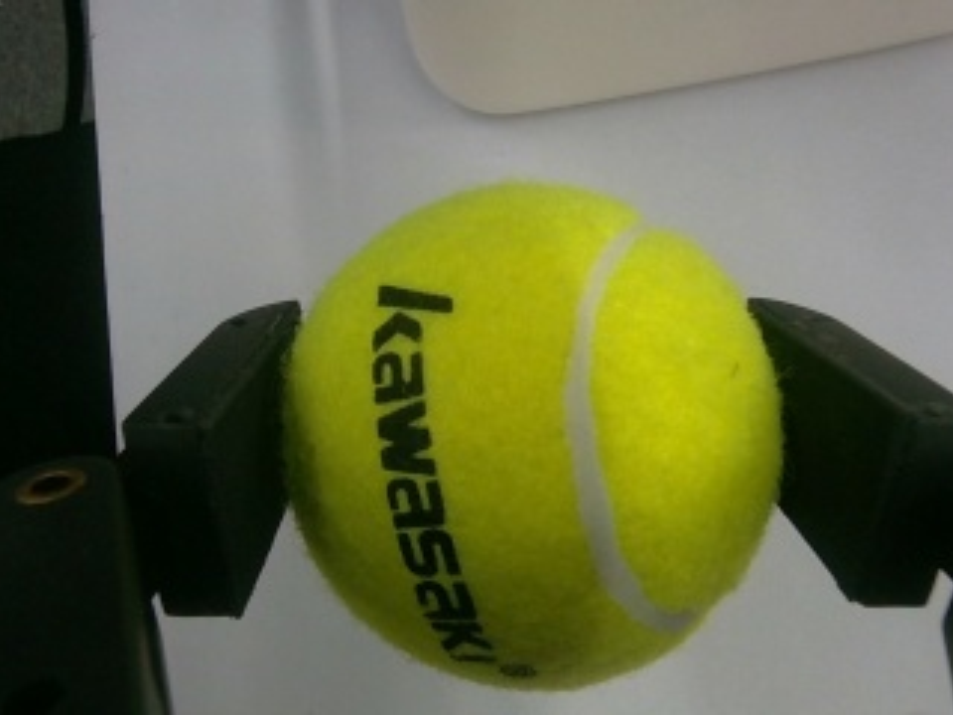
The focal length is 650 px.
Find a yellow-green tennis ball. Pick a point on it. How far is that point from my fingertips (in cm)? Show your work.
Where the fingertips would meet: pixel (526, 394), depth ≈ 11.2 cm
Yellow-green tennis ball: pixel (534, 445), depth ≈ 6.9 cm
Ahead = object depth - fingertip depth = 6.9 - 11.2 = -4.3 cm
Right of the fingertips ≈ -0.3 cm
Down from the fingertips ≈ 0.3 cm
Total distance = sqrt(ahead^2 + right^2 + down^2) = sqrt((-4.3)^2 + (-0.3)^2 + 0.3^2) = 4.3 cm
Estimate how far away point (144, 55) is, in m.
0.260
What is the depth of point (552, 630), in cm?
7.5
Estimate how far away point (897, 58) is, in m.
0.249
